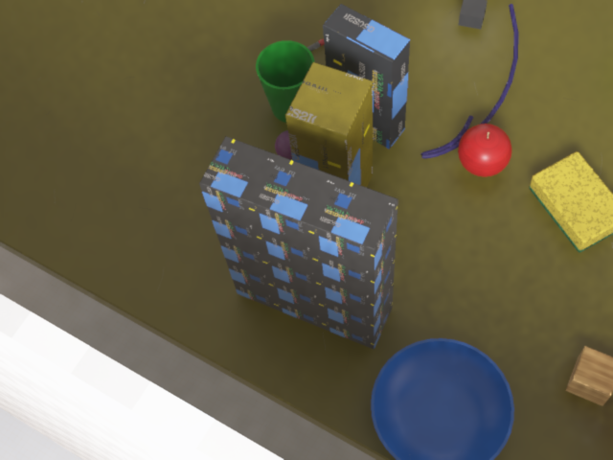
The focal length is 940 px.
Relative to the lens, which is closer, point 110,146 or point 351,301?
point 351,301

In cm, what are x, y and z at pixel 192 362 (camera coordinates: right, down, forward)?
(-22.0, 25.5, 180.1)

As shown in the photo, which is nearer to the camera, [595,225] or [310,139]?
[310,139]

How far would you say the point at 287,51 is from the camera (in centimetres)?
115.1

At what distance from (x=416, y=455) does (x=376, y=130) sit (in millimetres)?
395

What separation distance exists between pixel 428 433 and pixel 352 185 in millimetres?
320

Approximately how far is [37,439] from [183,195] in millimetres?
816

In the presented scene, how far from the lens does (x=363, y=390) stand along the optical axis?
103.7 centimetres

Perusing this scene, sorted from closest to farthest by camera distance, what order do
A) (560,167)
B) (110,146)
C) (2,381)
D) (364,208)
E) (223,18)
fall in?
1. (364,208)
2. (2,381)
3. (560,167)
4. (110,146)
5. (223,18)

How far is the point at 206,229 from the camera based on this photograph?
1137mm

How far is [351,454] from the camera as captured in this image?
5.595ft

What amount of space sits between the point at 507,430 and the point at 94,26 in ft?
2.502

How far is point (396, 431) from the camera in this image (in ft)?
3.293

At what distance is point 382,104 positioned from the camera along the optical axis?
3.578ft

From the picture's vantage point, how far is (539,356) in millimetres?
1042

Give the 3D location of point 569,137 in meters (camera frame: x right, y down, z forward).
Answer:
(0.326, -0.114, 1.160)

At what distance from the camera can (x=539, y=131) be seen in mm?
1167

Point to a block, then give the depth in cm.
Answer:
(592, 377), 98.6 cm
